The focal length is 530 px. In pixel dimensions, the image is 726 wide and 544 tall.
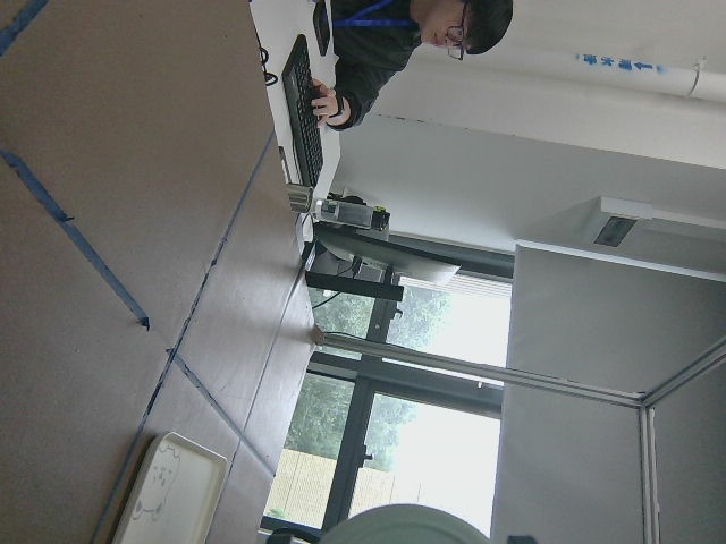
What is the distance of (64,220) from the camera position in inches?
16.17

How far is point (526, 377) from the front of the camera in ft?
4.781

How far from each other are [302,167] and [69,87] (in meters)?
1.022

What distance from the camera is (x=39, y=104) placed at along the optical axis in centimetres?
36.5

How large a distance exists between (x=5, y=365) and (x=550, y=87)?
8.673 feet

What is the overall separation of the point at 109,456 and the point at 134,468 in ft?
0.214

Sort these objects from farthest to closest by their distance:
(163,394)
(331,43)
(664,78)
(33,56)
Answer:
1. (664,78)
2. (331,43)
3. (163,394)
4. (33,56)

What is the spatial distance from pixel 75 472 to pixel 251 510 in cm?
74.9

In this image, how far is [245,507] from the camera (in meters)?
1.106

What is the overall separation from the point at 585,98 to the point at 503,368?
1662 millimetres

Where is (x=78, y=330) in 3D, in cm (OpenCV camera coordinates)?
(-24.6, 4.8, 45.5)

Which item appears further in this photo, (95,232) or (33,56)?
(95,232)

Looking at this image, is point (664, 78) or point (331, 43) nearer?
point (331, 43)

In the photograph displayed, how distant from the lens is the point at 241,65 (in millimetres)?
680

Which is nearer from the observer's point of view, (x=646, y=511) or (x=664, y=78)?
(x=646, y=511)

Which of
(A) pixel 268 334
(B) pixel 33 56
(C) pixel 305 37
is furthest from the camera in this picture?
(C) pixel 305 37

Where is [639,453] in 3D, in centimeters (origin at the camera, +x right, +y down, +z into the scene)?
(71.8, 46.6, 137.2)

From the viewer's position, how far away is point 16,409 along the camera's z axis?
0.397 meters

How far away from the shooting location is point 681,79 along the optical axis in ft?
8.058

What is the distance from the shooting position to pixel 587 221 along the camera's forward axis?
2.847 meters

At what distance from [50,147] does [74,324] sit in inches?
5.91

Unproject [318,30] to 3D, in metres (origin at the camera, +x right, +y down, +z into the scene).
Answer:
(-0.116, -0.627, 1.346)

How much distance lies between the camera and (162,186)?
1.791 feet
